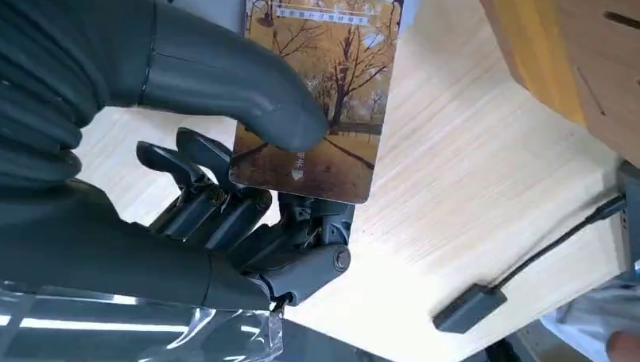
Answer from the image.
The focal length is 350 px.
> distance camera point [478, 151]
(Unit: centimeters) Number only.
24.5
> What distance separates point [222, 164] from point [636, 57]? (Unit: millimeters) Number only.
148
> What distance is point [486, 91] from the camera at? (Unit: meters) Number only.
0.213
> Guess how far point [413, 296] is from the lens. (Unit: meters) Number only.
0.369
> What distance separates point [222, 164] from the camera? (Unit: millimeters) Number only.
142
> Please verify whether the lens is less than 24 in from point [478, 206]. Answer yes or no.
Yes
